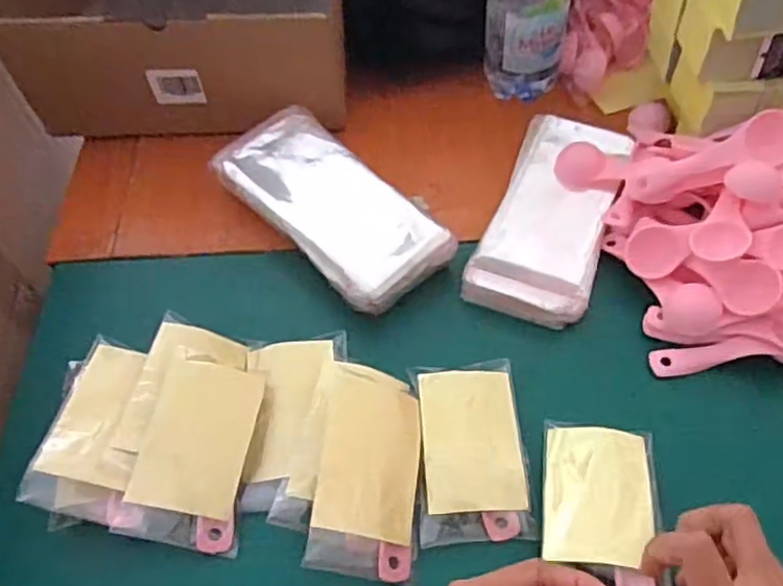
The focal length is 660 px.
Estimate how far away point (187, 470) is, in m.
0.398
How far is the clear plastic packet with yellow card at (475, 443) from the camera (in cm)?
41.4
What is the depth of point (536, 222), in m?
0.497
